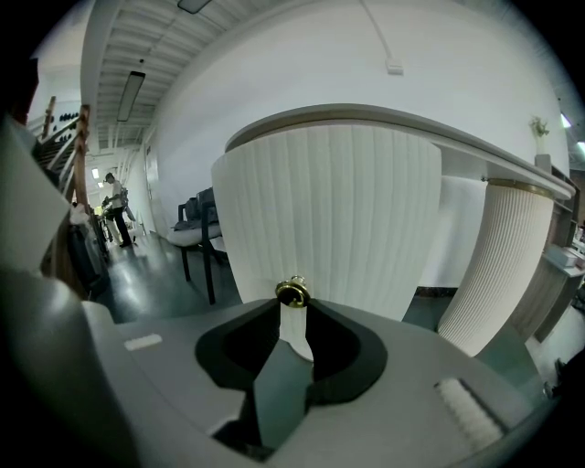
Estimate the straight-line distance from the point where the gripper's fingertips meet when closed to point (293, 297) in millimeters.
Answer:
9

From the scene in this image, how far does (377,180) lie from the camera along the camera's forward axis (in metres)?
0.087

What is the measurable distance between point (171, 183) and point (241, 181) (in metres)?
2.183

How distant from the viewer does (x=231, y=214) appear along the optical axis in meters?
0.122

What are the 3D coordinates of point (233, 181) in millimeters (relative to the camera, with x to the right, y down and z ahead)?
(-53, -45, 111)

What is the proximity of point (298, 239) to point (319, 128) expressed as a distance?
83mm

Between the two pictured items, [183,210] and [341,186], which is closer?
[341,186]

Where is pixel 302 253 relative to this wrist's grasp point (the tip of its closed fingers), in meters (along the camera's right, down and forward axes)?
(0.014, -0.036, 0.003)

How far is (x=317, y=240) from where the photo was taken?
0.105 metres

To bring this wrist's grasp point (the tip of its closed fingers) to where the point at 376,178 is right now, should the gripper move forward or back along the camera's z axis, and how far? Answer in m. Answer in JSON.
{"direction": "back", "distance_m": 0.020}

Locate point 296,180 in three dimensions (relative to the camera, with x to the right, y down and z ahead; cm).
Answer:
(0.2, -3.8, 9.6)

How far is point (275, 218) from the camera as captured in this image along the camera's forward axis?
0.351 feet

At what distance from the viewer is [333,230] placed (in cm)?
10.1

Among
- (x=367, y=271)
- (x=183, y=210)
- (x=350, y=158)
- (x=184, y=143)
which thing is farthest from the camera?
(x=184, y=143)

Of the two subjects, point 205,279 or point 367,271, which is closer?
point 367,271

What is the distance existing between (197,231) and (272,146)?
94.6cm

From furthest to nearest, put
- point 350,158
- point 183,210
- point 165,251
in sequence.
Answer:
point 165,251 > point 183,210 > point 350,158

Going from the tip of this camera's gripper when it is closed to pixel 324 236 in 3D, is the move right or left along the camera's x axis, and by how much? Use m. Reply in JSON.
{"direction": "right", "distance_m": 0.030}

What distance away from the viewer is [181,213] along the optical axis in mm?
903

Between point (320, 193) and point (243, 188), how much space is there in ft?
0.206

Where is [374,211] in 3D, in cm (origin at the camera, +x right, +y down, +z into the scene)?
(6.0, -1.6, 9.4)

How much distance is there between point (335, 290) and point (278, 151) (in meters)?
0.122

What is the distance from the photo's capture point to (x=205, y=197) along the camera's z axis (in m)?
0.981

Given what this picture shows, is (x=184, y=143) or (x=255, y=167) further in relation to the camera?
(x=184, y=143)

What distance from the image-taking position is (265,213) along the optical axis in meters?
0.108

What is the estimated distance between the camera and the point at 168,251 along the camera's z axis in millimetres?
1487

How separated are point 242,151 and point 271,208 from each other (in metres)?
0.055
